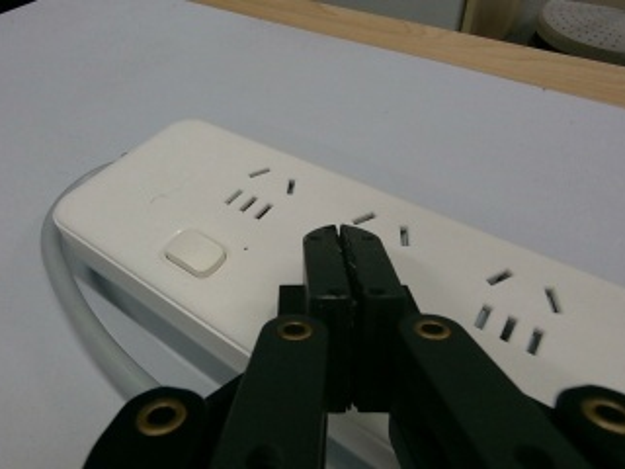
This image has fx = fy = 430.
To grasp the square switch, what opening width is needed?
1.1 centimetres
